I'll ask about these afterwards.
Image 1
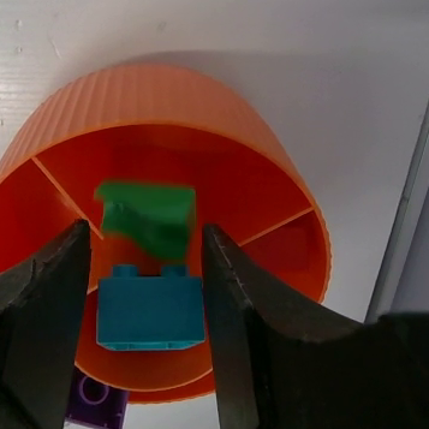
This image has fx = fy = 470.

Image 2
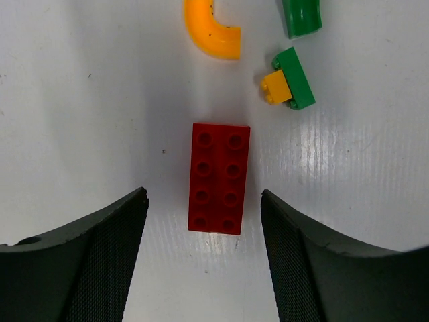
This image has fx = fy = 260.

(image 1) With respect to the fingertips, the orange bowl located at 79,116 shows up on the left side of the frame.
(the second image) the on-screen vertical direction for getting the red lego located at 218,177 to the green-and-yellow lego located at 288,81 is up
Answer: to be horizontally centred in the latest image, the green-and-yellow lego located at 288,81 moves left.
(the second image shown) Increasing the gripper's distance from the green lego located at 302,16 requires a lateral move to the left.
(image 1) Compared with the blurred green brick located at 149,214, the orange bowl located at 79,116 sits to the left in the photo.
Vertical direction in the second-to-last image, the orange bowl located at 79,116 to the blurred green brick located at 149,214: down.
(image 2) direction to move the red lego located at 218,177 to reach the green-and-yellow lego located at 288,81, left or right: right
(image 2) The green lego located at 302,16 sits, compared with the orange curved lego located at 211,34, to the right in the photo.
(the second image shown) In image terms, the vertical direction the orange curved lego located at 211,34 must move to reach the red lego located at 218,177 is down.
